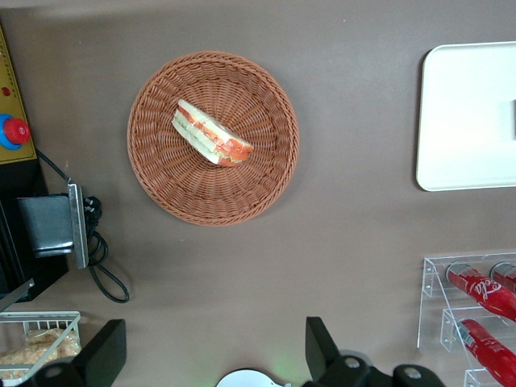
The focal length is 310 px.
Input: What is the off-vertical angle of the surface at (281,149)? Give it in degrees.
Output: 39 degrees
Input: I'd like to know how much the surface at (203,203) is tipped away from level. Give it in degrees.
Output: 48 degrees
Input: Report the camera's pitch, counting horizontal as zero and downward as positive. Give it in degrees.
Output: 80 degrees
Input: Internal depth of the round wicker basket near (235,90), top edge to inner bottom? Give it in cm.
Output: 5.3 centimetres
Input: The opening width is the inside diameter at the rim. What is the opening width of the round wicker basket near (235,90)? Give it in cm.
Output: 27.3 centimetres
